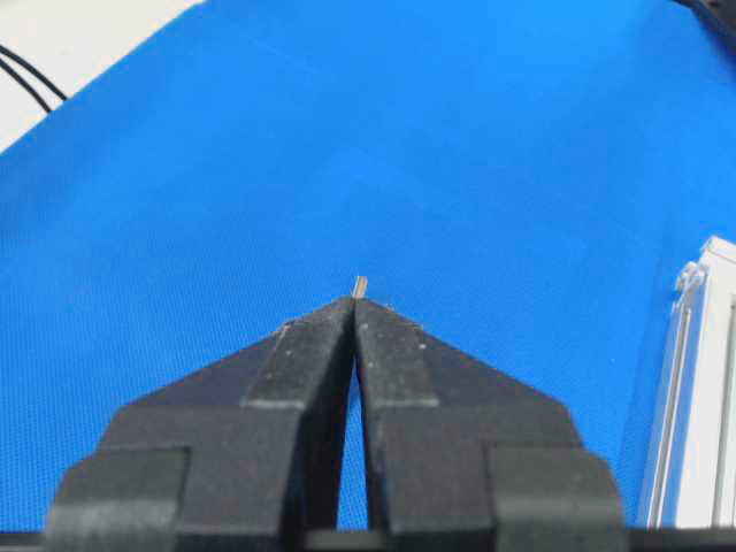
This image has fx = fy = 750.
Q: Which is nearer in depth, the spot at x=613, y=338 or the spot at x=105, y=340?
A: spot at x=105, y=340
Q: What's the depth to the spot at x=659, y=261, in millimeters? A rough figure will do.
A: 324
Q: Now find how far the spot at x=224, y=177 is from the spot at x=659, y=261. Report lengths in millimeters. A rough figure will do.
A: 189
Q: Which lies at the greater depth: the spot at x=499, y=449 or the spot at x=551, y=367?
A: spot at x=551, y=367
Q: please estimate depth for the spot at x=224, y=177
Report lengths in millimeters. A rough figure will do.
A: 306
